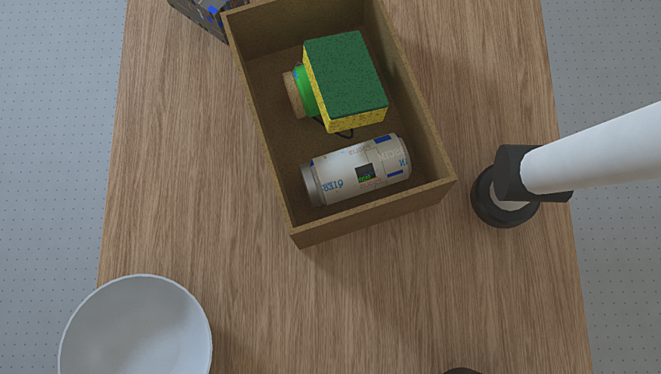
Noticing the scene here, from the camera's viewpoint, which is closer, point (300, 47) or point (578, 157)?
point (578, 157)

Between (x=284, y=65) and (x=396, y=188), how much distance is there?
24.8 centimetres

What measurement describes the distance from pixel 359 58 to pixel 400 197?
0.183 meters

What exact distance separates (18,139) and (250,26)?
1.395 m

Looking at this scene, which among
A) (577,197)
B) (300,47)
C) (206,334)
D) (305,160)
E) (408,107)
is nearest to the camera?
(206,334)

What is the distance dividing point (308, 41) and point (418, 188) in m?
0.227

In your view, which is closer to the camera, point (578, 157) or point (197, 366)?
point (578, 157)

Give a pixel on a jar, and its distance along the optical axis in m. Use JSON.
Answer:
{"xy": [355, 170], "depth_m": 0.622}

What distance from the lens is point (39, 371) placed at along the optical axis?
1480 mm

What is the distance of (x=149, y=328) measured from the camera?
640 millimetres

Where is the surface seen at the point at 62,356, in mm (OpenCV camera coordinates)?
(-321, 204, 593)

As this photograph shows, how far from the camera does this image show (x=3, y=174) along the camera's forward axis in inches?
64.85

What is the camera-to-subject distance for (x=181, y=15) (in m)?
0.765

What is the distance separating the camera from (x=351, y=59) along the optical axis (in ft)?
1.983

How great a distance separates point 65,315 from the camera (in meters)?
1.520

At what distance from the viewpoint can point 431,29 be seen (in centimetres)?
74.4

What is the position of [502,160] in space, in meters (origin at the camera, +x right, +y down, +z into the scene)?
(0.193, -0.029, 0.556)

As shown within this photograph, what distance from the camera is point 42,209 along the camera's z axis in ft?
5.283

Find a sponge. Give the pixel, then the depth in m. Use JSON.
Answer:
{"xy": [344, 81], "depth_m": 0.592}
